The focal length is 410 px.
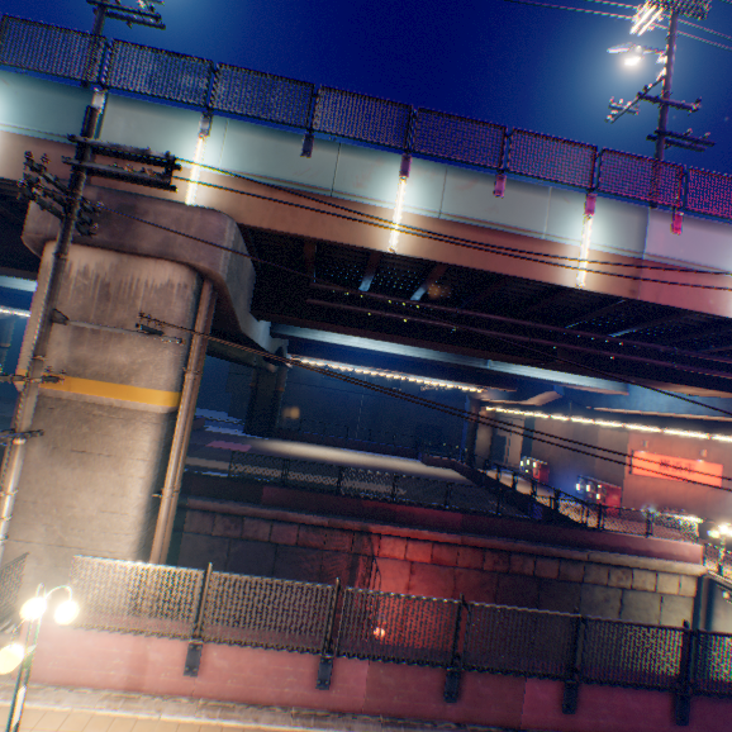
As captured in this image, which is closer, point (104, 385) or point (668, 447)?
point (104, 385)

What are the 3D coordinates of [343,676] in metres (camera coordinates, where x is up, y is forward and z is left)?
(-5.63, 7.42, 0.42)

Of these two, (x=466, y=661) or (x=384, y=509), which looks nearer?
(x=466, y=661)

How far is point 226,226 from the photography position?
9115mm

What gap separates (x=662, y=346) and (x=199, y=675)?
642 inches

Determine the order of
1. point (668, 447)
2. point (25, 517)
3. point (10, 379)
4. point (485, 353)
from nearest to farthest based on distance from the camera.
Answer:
point (10, 379) < point (25, 517) < point (485, 353) < point (668, 447)

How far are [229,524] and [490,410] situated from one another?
99.7 feet

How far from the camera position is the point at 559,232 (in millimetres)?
10727

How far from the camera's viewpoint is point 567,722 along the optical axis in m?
7.89

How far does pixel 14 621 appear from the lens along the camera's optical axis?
319 inches

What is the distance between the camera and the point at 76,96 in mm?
9382

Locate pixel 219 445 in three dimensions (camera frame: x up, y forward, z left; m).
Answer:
(-5.97, 30.48, 11.14)

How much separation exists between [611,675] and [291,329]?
604 inches

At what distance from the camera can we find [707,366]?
15.0 metres

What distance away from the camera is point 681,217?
11192 mm

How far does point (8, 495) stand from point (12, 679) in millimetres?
3116

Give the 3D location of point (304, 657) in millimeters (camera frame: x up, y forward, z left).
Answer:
(-5253, 7346, 1122)

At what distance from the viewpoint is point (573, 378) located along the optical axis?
20134 millimetres

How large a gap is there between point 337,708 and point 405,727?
1242mm

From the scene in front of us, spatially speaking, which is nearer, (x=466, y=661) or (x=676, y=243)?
(x=466, y=661)

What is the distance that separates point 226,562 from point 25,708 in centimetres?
1140

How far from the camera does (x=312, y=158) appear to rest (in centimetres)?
1001

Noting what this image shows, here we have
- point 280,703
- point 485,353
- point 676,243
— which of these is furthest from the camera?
point 485,353
